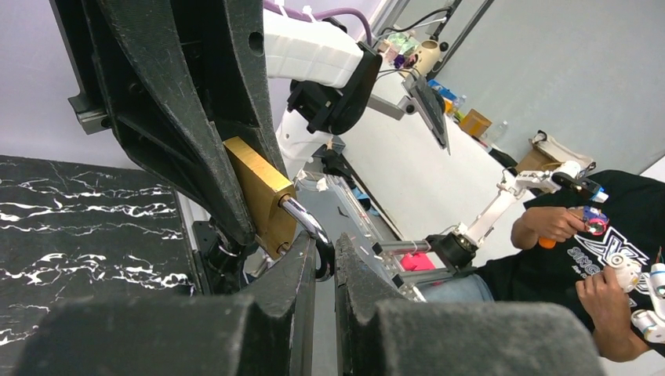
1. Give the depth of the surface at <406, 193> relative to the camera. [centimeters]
260.7
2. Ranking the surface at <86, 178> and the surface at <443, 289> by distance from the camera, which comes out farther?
surface at <443, 289>
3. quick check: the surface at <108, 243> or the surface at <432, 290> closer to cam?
surface at <108, 243>
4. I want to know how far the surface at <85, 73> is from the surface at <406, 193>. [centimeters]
257.0
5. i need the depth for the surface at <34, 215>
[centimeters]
51.1
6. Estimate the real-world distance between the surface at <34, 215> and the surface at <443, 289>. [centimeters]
96.2
